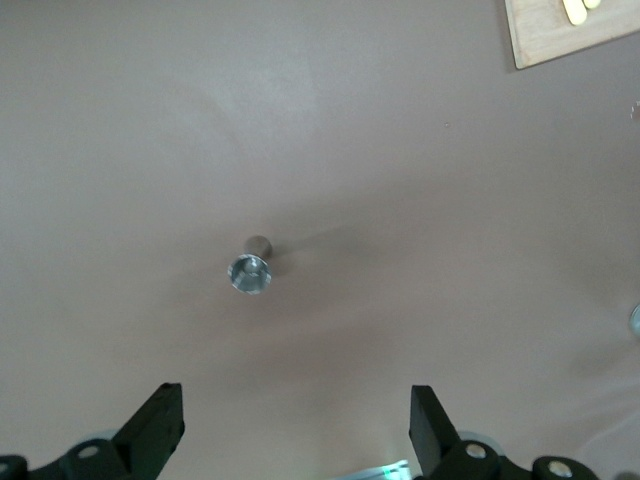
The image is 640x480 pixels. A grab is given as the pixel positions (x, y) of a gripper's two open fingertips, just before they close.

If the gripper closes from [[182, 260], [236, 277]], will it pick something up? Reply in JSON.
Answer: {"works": false, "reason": "finger_hits_object"}

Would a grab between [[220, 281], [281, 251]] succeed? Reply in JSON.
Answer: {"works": true}

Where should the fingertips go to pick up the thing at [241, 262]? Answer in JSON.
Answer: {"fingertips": [[224, 261], [278, 274]]}

